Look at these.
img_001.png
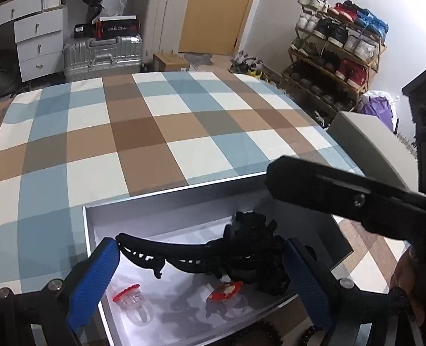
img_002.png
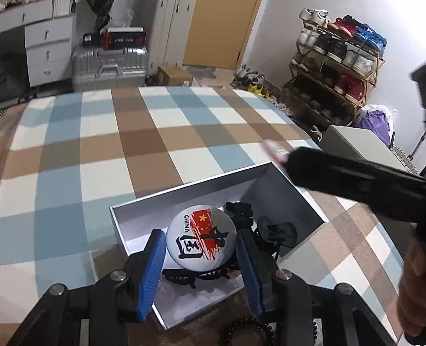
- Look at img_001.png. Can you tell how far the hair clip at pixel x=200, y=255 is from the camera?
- Close to 4.1 inches.
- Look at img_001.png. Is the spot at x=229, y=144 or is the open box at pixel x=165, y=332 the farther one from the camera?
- Probably the spot at x=229, y=144.
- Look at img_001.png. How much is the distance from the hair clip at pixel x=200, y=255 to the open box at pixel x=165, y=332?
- Approximately 3.2 inches.
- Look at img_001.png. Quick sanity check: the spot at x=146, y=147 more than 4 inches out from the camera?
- Yep.
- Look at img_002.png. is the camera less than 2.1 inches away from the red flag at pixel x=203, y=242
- Nope.
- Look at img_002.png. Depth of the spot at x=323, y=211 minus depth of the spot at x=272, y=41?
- Looks like -60.6 inches.
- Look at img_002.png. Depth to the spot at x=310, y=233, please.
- Roughly 7.7 inches from the viewpoint.
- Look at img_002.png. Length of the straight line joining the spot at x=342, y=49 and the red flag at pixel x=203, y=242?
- roughly 60.2 inches
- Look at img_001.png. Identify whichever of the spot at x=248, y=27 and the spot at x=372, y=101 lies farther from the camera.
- The farther one is the spot at x=248, y=27.
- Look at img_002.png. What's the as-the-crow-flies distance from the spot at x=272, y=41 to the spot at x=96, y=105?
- It's about 83.5 inches.
